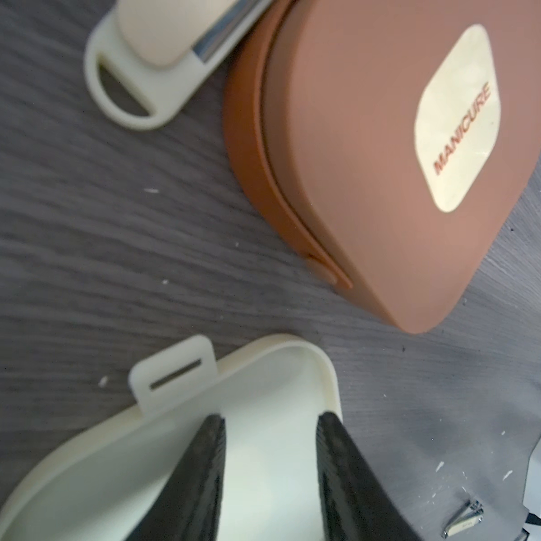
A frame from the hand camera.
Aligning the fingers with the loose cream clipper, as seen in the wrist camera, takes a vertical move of 9.5 centimeters up.
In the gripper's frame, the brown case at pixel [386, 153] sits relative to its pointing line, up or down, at 7.7 centimeters up.
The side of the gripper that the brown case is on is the right.
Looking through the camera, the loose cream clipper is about 5.8 centimeters away.
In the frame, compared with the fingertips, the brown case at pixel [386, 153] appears higher.
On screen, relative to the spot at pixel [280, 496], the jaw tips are higher.
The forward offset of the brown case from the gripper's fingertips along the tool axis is 1.2 centimeters.
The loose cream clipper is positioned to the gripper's left.
